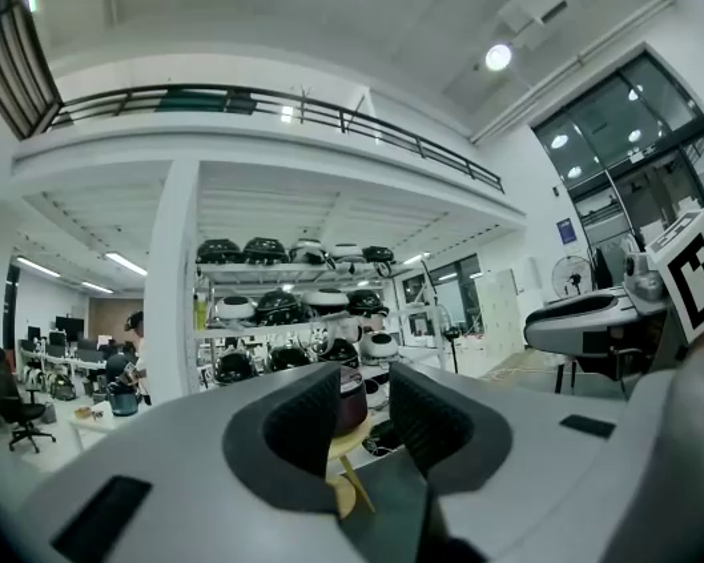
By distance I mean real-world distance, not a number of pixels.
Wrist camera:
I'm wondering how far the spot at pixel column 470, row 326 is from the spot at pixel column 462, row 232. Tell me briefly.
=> Roughly 247 centimetres in a straight line.
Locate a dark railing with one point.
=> column 269, row 107
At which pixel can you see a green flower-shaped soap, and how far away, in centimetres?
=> I don't see any green flower-shaped soap in this image.
